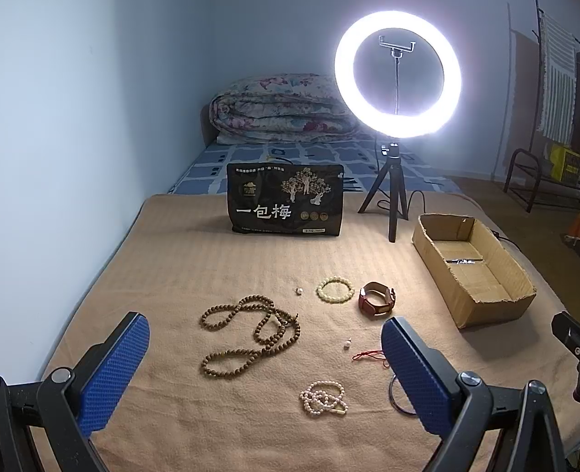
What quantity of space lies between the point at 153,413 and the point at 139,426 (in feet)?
0.086

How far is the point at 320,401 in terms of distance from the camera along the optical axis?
0.296m

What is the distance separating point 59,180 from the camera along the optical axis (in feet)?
1.171

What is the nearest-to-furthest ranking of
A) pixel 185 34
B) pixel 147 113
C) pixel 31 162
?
pixel 31 162 → pixel 147 113 → pixel 185 34

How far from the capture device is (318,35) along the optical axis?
132.7 cm

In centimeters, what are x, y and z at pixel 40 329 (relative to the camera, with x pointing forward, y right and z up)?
(29.3, -38.5, -15.0)

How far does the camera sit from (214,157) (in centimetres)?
112.1

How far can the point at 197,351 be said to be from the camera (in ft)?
1.142

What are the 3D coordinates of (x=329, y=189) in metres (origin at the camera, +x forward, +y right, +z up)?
(0.560, 0.081, 0.092)

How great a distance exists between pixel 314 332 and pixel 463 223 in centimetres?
43.4

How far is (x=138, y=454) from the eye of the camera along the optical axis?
21.2 cm

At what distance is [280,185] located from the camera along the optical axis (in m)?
0.563

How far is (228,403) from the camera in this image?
288 mm

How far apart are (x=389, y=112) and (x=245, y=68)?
4.064 feet

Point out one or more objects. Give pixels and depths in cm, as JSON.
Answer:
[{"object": "bed", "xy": [306, 157], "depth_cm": 109.5}, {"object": "folded quilt", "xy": [279, 110], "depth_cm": 121.2}]

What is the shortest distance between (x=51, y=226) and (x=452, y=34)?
2307 millimetres

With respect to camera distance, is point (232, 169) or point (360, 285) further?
point (232, 169)

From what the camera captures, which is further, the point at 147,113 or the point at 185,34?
the point at 185,34
